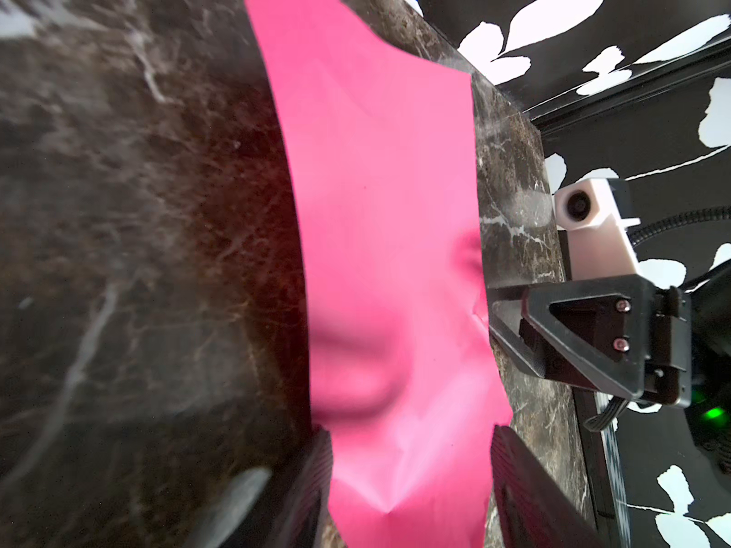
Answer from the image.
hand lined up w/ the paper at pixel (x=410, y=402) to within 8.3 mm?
no
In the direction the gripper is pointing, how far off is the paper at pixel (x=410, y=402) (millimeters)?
30 mm
